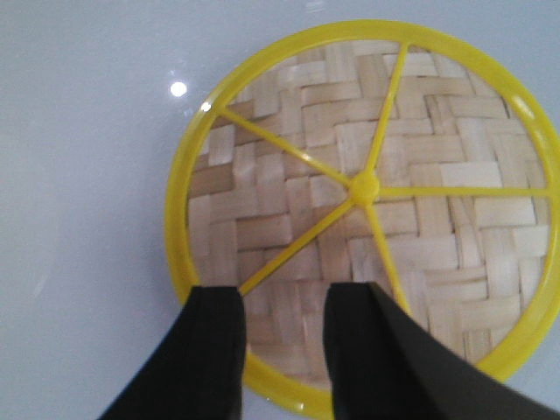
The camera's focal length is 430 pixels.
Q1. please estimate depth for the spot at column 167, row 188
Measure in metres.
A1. 0.251

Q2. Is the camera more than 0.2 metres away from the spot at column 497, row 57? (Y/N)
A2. Y

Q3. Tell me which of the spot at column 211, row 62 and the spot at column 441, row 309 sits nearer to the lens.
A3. spot at column 441, row 309

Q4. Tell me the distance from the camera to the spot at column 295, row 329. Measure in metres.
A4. 0.219

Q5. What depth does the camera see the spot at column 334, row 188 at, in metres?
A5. 0.221

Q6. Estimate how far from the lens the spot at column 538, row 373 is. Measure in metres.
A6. 0.231

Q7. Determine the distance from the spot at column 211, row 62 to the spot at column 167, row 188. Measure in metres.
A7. 0.095

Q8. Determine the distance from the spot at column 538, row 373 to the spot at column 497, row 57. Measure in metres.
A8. 0.186

